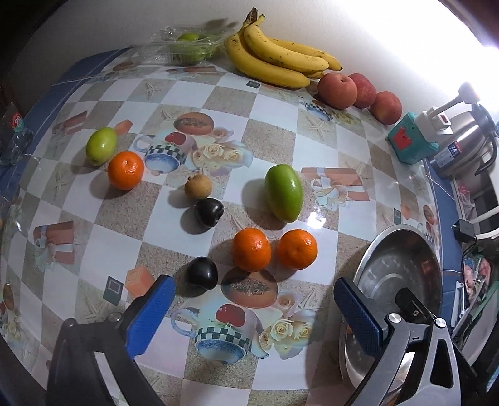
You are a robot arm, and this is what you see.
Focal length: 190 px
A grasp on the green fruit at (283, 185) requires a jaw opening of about 3.4 cm.
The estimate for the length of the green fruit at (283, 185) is 5.7 cm.
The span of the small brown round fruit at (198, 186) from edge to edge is 2.6 cm.
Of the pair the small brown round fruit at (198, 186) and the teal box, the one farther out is the teal box.
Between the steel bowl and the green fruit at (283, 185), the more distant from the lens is the steel bowl.
